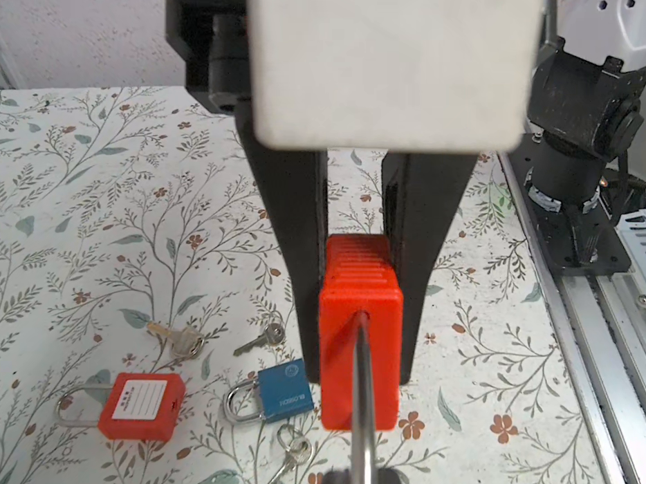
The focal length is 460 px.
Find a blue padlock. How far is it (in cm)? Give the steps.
Pixel: (281, 384)
Edges: (259, 371), (274, 421)
Apparent span = √((274 - 259)² + (421 - 371)²) = 52 px
Actual span ≈ 3.5 cm
Depth = focal length × actual span / apparent span = 460 × 3.5 / 52 = 31.0 cm
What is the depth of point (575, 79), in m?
0.372
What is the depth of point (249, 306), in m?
0.401
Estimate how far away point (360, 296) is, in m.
0.113
